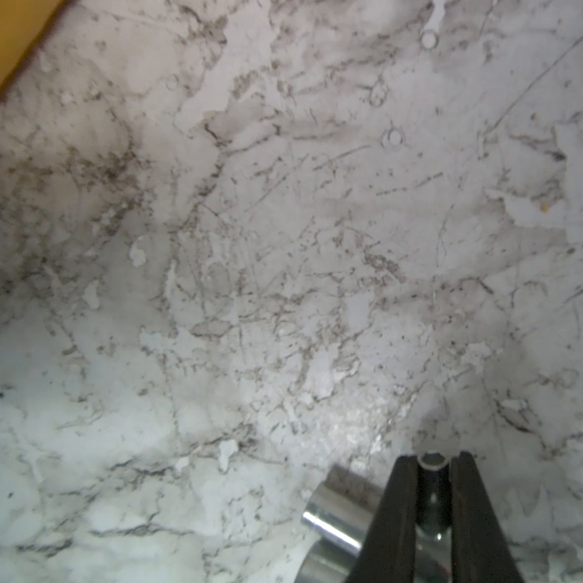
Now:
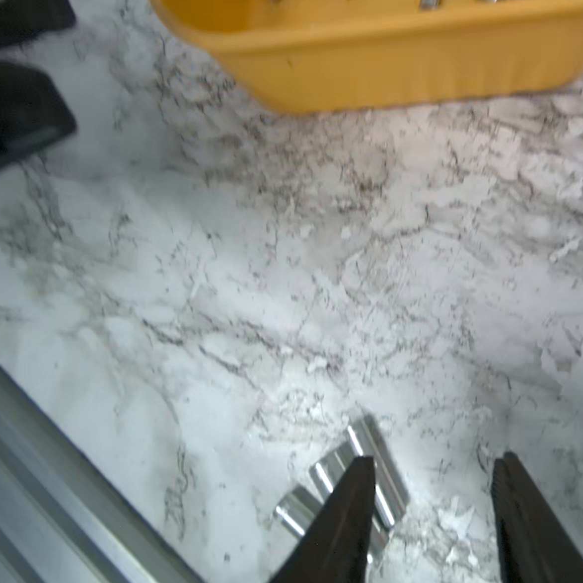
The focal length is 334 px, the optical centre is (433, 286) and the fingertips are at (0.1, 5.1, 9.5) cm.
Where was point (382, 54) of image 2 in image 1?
out of view
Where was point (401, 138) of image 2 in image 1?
[105, 54]
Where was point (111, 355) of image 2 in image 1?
out of view
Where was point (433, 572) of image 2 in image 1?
out of view
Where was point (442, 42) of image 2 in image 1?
out of view
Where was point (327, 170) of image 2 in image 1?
[54, 190]
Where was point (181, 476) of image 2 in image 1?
out of view
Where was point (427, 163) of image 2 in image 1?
[163, 57]
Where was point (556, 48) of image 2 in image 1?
out of view
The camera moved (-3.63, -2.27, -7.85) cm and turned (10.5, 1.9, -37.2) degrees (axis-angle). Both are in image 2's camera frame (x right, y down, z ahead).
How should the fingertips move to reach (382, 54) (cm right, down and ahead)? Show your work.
In image 1: out of view, so can't triangulate
Depth ≈ 15.9 cm
Right of the camera ≈ -2.4 cm
Down from the camera ≈ -10.3 cm
Offset = (right, down, depth) − fingertips = (-2.4, -10.3, 15.9) − (0.1, 5.1, 9.5) = (-2.5, -15.4, 6.4) cm
Between the fingers? no
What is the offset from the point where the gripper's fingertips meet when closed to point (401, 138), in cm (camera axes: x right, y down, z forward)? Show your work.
In image 1: (105, 54)
Lens distortion: small
Without the rotation = (105, 54) rotated by (-10.5, -1.9, 37.2) degrees = (299, -1)
Parallax in y = -1 − 138 = -139 px
Pixels from centre = -1 − 286 = -287 px
Depth = (focal length × move down − pixels from centre × move ahead) ÷ parallax = (334 × (-2.27) − (-287) × (-7.85)) ÷ (-139) = (-758.18 − 2252.95) ÷ (-139) = -3011.13 ÷ (-139) = 21.7 cm
Right of the camera ≈ -2.1 cm
Down from the camera ≈ -9.0 cm
Offset = (right, down, depth) − fingertips = (-2.1, -9.0, 21.7) − (0.1, 5.1, 9.5) = (-2.2, -14.1, 12.2) cm
Between the fingers? no
